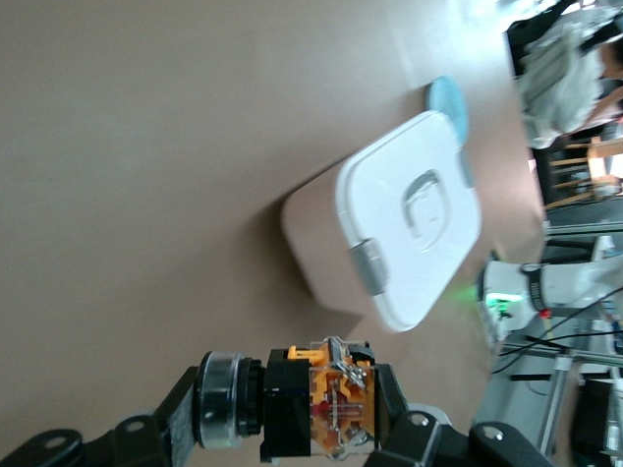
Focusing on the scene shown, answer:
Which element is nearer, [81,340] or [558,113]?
[81,340]

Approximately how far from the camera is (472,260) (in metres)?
1.040

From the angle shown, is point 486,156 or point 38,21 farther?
point 486,156

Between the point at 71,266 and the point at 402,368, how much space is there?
2.013 ft

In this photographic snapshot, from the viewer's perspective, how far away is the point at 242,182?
1.723 ft

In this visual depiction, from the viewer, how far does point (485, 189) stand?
1.157 metres

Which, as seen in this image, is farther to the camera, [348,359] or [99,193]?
[99,193]

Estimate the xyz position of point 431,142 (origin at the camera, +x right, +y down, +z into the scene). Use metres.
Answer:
(0.180, -0.137, 0.569)

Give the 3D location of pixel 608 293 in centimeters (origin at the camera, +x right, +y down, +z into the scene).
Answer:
(70.5, 14.2, 88.8)

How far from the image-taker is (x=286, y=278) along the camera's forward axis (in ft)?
1.852

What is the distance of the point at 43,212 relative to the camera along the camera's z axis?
36.1 centimetres

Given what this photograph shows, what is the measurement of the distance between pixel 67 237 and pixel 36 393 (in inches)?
5.71

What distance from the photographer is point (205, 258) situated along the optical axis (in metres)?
0.476

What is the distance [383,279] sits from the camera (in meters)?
0.452

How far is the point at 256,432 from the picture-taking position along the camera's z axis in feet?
0.444

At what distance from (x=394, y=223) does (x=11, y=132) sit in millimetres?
409

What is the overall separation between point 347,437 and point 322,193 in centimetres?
33.7

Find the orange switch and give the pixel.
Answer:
(333, 402)
